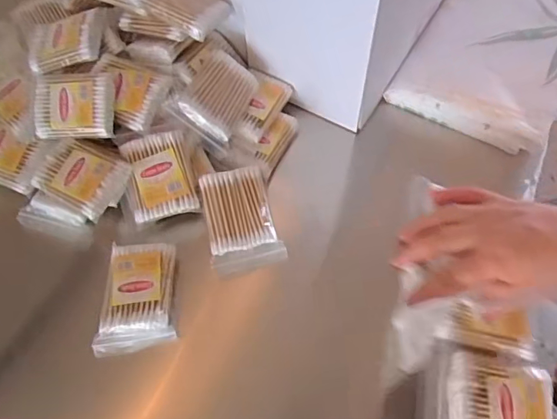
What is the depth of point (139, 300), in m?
0.386
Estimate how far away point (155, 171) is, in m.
0.419
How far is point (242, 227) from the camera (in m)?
0.412
